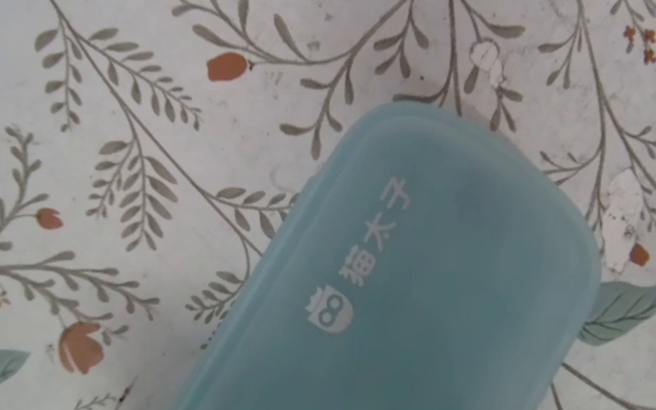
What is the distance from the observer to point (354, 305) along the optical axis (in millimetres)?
108

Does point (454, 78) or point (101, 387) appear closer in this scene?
point (101, 387)

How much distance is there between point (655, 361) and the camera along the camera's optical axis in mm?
138

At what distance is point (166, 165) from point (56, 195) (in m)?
0.028

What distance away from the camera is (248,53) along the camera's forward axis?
0.129 metres

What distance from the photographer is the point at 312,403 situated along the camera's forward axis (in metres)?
0.105

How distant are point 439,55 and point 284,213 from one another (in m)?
0.060

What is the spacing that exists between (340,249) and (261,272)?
0.021 meters

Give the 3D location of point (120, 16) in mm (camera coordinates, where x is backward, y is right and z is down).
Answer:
(-125, -55, -45)

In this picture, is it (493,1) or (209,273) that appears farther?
(493,1)

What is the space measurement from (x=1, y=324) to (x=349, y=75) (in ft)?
0.357

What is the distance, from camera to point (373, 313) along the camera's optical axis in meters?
0.109

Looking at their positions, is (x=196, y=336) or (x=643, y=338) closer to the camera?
(x=196, y=336)

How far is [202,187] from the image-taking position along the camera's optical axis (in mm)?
123

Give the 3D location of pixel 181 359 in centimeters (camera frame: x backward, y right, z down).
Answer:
(-11.6, -3.9, 3.8)

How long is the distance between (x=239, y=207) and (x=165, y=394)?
49mm

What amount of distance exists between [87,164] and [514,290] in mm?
111

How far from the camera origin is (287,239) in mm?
116

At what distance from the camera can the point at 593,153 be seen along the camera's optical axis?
142 millimetres

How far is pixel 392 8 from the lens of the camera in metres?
0.138

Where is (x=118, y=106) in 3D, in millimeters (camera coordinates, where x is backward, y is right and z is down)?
(-122, -55, -24)
